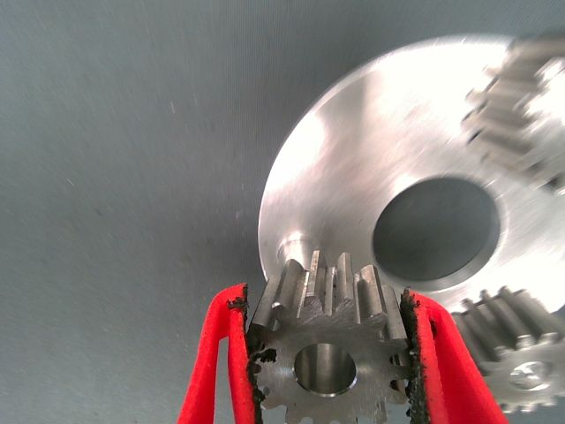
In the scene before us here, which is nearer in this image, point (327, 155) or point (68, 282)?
point (327, 155)

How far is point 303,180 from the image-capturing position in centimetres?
12.7

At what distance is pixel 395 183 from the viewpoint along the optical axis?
12.7 cm

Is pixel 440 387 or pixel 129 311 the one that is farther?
pixel 129 311

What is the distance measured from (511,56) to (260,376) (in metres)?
0.120

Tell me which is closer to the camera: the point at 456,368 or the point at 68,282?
the point at 456,368

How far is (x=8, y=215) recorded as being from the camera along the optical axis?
13.6cm

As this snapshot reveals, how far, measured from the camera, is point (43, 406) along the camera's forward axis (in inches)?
7.16

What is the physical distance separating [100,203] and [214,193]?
4.6 cm

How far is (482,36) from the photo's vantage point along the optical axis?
11.2 centimetres

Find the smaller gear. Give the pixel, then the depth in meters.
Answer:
(326,349), 0.085 meters

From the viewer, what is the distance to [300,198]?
0.424 feet

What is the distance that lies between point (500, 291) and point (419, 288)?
0.034 m

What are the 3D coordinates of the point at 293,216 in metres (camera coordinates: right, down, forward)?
(0.002, 0.000, 0.132)

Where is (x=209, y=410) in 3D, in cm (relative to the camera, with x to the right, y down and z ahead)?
(-1.5, 3.8, 6.7)

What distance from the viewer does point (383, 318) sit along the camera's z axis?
0.076m

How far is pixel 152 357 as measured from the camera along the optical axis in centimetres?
16.8

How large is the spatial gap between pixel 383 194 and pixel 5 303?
172mm
